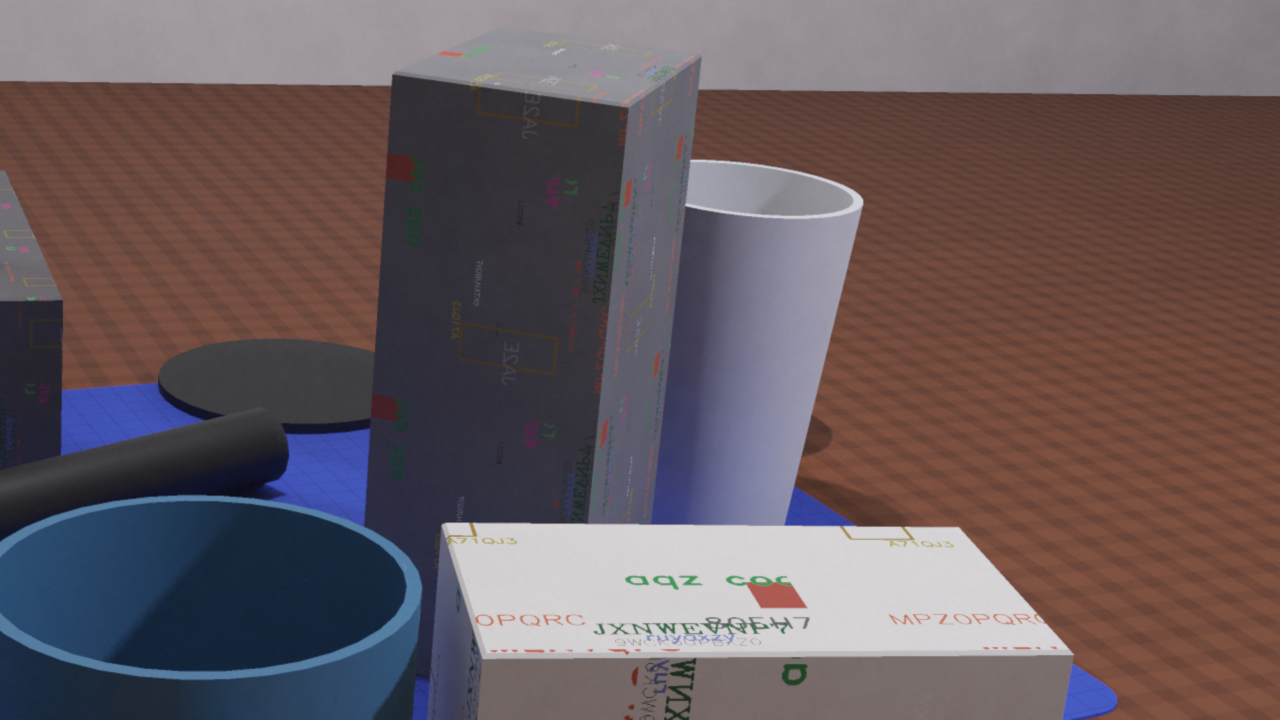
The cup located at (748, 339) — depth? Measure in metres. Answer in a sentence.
The estimated depth of the cup located at (748, 339) from the camera is 0.623 metres.
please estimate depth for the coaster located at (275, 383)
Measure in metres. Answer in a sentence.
From the viewpoint of this photo, the coaster located at (275, 383) is 0.745 metres away.
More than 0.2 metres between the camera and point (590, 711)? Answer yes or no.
Yes.
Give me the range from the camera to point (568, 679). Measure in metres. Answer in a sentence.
Point (568, 679) is at a depth of 0.384 metres.
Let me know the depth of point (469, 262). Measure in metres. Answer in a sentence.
The range from the camera to point (469, 262) is 0.507 metres.
